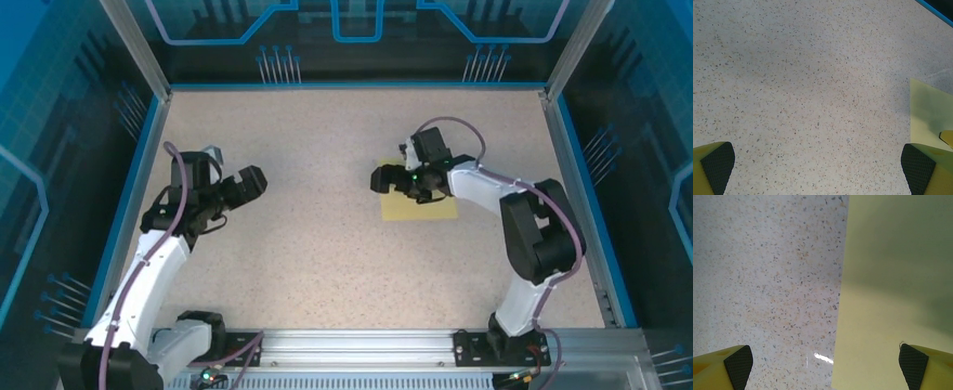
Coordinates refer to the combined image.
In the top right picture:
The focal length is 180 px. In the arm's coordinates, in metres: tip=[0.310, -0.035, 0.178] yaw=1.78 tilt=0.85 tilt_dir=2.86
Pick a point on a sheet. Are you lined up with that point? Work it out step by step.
Sheet: at (931, 110)
Going straight down, the gripper lands at: (760, 139)
Gap right in the picture ≈ 0.403 m
Gap up in the picture ≈ 0.064 m
Picture right, in the arm's axes = (cos(yaw), sin(yaw)) = (cos(1.78), sin(1.78)) = (-0.208, 0.978)
Picture up, in the arm's axes = (-sin(yaw), cos(yaw)) = (-0.978, -0.208)
Move = gap right × picture right + gap up × picture up = 0.403 × (-0.208, 0.978) + 0.064 × (-0.978, -0.208) = (-0.146, 0.381) m
Goal = tip + move = (0.310, -0.035) + (-0.146, 0.381) = (0.164, 0.346) m
Length of the move = √((-0.146)² + 0.381²) = 0.408 m
Lined up (within 0.02 m)? 0.408 ≥ 0.02, so no
